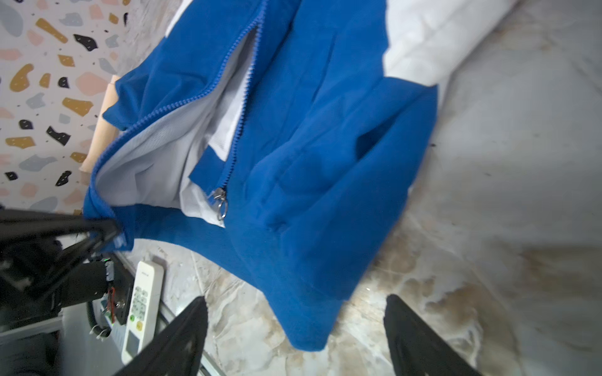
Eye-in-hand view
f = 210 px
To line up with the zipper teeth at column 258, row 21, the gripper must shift left.
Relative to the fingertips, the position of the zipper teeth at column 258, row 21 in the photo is higher.
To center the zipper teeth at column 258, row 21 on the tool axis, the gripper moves 30 mm left and 124 mm up.
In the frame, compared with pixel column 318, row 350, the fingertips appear higher.
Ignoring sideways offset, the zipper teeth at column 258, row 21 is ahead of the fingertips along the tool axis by 159 mm.
